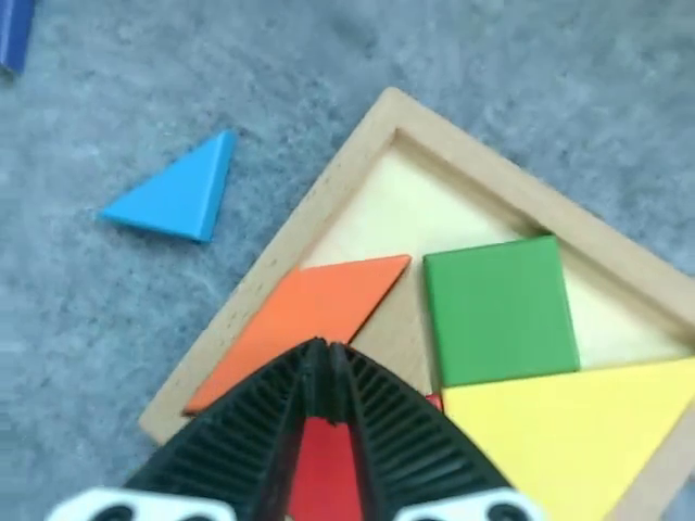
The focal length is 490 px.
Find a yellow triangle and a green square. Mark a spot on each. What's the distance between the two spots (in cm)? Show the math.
Yellow triangle: at (566, 435), depth ≈ 12.1 cm
Green square: at (500, 309), depth ≈ 12.6 cm
Gap across the image ≈ 3.4 cm
Depth gap = 12.6 − 12.1 = 0.5 cm
Distance = √(gap across the image² + depth gap²) = √(3.4² + 0.5²) = 3.4 cm
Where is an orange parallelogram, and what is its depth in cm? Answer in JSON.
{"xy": [310, 314], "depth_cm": 13.3}
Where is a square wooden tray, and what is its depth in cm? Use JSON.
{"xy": [326, 183], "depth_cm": 13.7}
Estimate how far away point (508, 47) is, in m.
0.143
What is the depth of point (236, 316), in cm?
13.6
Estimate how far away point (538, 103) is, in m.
0.140
